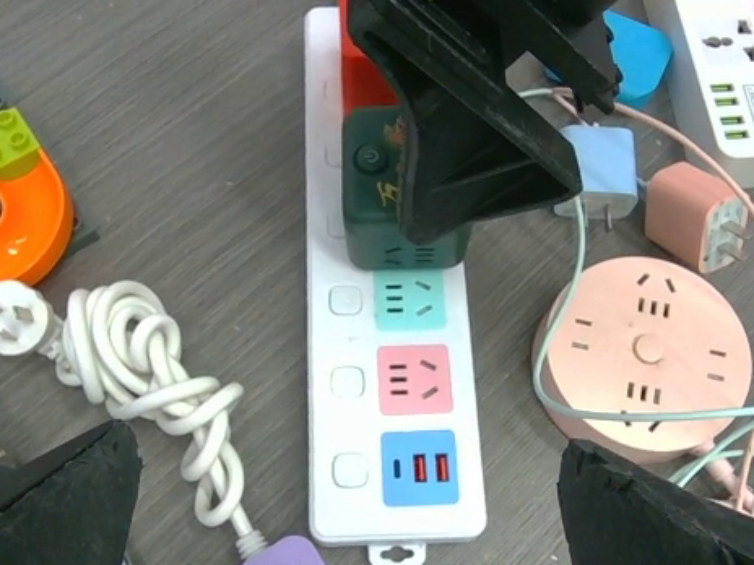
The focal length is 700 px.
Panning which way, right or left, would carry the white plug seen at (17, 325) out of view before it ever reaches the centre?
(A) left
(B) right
B
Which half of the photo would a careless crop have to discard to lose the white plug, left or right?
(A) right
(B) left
B
